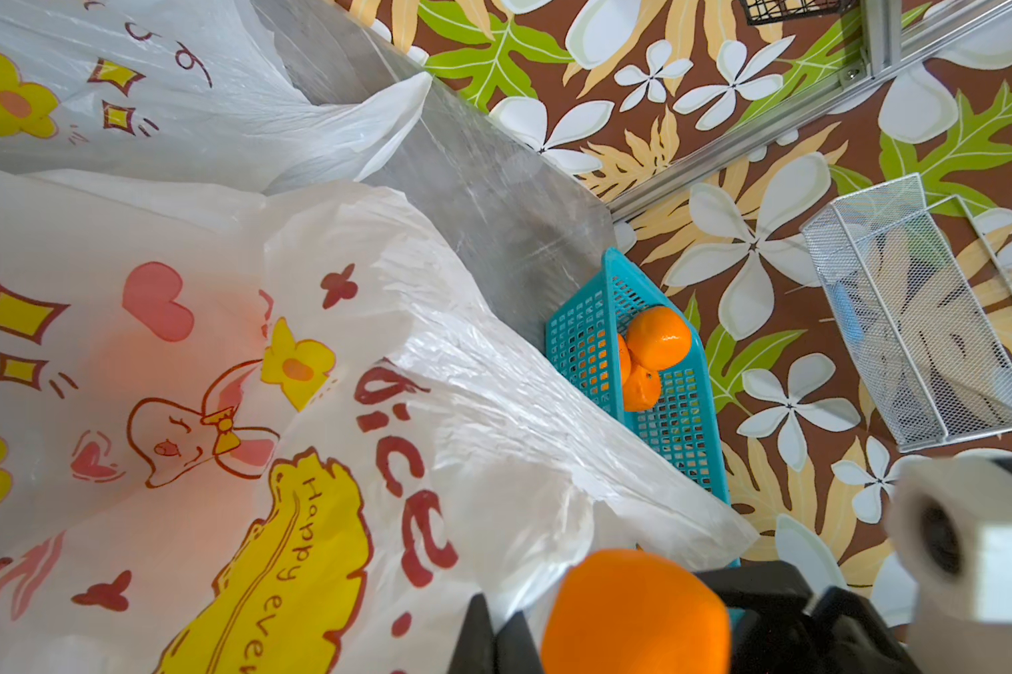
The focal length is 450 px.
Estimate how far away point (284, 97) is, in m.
0.308
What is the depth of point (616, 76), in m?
0.567
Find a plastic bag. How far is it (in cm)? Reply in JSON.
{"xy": [123, 76], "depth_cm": 24.6}
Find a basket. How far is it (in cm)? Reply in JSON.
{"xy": [932, 362], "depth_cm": 53.8}
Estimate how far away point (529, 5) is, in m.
0.466
